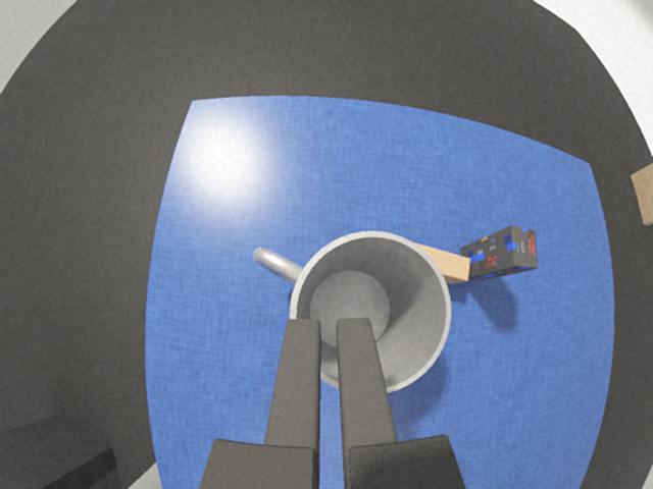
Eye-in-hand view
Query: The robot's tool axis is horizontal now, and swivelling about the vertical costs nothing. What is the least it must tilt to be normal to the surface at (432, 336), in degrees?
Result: 1
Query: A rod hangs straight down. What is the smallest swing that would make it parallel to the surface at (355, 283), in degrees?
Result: 90
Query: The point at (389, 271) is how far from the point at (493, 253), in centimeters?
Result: 8.8
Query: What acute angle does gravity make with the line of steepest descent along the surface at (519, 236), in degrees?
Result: 90
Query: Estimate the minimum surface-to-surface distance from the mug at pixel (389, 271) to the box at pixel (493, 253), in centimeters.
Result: 6.8
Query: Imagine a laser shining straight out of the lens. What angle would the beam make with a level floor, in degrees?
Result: 77
